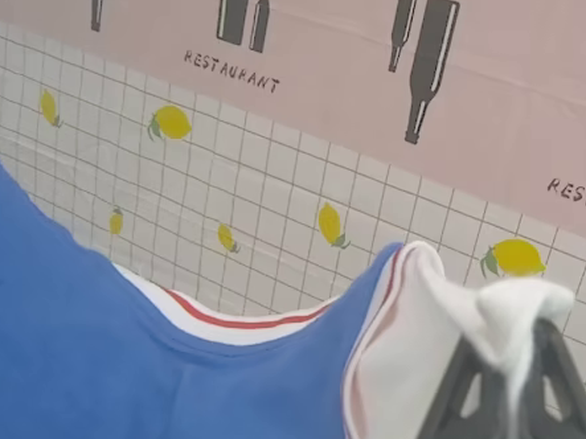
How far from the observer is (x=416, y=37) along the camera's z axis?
846 millimetres

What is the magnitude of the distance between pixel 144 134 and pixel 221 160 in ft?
0.52

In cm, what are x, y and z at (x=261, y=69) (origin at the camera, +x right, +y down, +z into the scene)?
(-3.8, -21.3, 100.4)

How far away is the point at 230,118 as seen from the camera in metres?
1.05

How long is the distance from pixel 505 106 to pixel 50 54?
0.82 m

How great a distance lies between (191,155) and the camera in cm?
111.2

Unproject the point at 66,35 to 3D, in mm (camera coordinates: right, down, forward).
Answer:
(-353, -299, 1241)

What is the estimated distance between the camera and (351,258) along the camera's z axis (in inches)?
37.32

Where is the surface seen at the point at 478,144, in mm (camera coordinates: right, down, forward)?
(230, -97, 811)

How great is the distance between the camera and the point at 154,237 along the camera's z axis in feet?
3.92

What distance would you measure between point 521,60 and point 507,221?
0.20 m

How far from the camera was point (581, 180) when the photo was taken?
732mm

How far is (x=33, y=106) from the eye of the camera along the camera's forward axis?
52.23 inches

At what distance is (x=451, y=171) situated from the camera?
2.751 ft

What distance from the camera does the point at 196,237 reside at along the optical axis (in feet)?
3.72

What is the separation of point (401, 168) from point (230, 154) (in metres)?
0.29
